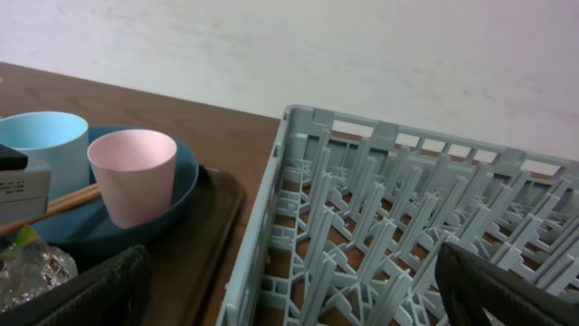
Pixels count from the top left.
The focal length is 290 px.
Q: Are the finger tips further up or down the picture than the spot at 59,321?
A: Up.
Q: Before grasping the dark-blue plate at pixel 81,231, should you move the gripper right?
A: No.
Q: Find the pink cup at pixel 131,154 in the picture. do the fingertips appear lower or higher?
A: Lower.
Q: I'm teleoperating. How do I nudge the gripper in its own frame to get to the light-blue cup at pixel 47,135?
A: 246 mm to the left, then 27 mm down, then 207 mm forward.
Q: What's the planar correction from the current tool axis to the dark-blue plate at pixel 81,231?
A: 201 mm to the left, then 108 mm down.
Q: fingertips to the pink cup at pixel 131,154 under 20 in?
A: Yes.
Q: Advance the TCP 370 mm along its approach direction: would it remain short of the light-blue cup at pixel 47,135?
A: No.
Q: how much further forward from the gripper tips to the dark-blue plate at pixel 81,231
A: Approximately 156 mm.
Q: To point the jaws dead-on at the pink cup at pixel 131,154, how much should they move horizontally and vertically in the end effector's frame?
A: 162 mm to the left, then 47 mm down.
